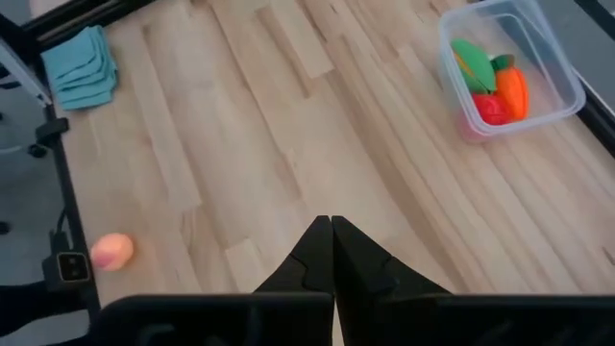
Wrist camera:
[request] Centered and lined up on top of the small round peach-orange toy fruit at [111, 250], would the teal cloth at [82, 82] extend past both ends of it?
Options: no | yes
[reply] yes
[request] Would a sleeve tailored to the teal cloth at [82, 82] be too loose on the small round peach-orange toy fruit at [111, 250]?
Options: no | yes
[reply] yes
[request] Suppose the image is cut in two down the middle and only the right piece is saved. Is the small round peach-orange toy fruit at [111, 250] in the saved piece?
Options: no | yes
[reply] no
